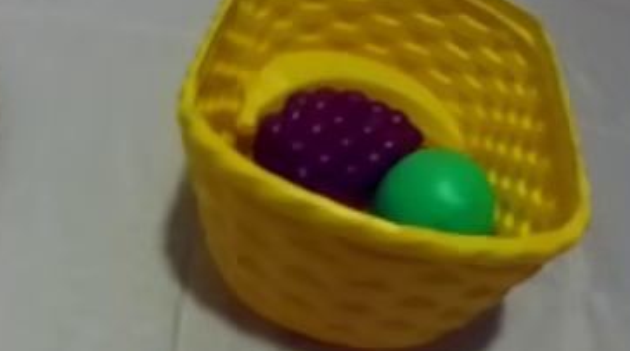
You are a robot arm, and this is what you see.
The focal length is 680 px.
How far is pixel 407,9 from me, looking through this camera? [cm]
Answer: Its depth is about 40.8 centimetres.
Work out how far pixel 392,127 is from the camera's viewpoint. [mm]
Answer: Roughly 375 millimetres.
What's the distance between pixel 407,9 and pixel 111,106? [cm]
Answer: Roughly 19.1 centimetres.
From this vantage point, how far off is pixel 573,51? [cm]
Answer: 58.7 centimetres from the camera.
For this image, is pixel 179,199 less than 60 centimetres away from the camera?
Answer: Yes
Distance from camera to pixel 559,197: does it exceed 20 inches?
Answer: No
